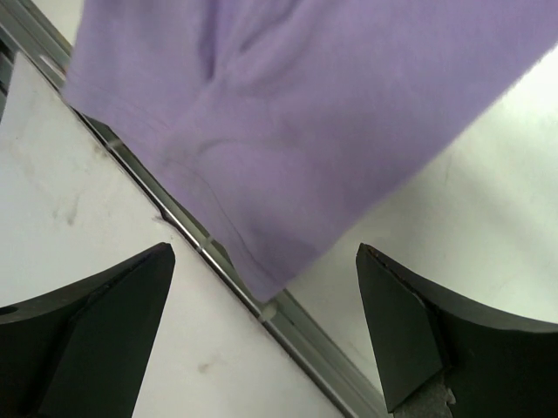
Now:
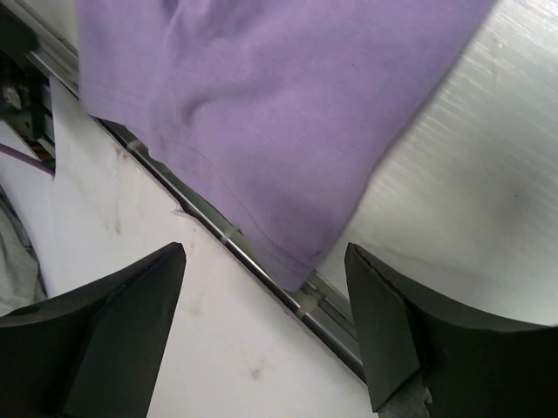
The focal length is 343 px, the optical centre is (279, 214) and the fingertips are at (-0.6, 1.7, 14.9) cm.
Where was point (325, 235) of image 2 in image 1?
[303, 264]
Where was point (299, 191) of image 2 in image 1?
[288, 225]
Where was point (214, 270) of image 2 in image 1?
[183, 274]
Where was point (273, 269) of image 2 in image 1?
[250, 282]
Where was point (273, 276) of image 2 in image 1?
[248, 288]
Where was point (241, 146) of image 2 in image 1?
[243, 180]
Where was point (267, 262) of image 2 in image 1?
[246, 276]
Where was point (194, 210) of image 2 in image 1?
[172, 218]
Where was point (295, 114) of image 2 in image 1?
[302, 169]
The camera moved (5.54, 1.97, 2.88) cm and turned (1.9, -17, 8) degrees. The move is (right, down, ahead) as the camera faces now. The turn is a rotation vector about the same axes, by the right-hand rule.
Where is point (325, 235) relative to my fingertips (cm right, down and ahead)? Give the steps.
Same point in image 1: (303, 264)
Lens distortion: small
Without the rotation = (303, 264) rotated by (-1.9, 17, -8) degrees = (419, 268)
Parallax in x = 419 - 325 = 94 px
Pixels from centre = 419 - 279 = 140 px
Depth = (focal length × move right - pixels from centre × move ahead) / parallax = (343 × 5.54 - 140 × 2.88) / 94 = (1900.22 - 403.2) / 94 = 1497.02 / 94 = 15.9 cm
Right of the camera = (x - centre x) × depth / focal length = (325 - 279) × 15.9 / 343 = 2.1 cm
Down from the camera = (y - centre y) × depth / focal length = (235 - 214) × 15.9 / 343 = 1.0 cm
From the fingertips = (right, down, depth) - fingertips = (2.1, 1.0, 15.9) - (-0.6, 1.7, 14.9) = (2.7, -0.7, 1.0) cm
Would closing now pinch that exact spot? maybe
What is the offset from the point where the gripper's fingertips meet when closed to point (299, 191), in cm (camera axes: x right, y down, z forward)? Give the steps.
Same point in image 1: (288, 225)
Lens distortion: small
Without the rotation = (288, 225) rotated by (-1.9, 17, -8) degrees = (396, 229)
Parallax in x = 396 - 299 = 97 px
Pixels from centre = 396 - 279 = 117 px
Depth = (focal length × move right - pixels from centre × move ahead) / parallax = (343 × 5.54 - 117 × 2.88) / 97 = (1900.22 - 336.96) / 97 = 1563.26 / 97 = 16.1 cm
Right of the camera = (x - centre x) × depth / focal length = (299 - 279) × 16.1 / 343 = 0.9 cm
Down from the camera = (y - centre y) × depth / focal length = (191 - 214) × 16.1 / 343 = -1.1 cm
From the fingertips = (right, down, depth) - fingertips = (0.9, -1.1, 16.1) - (-0.6, 1.7, 14.9) = (1.5, -2.8, 1.2) cm
Would closing now pinch that exact spot? no
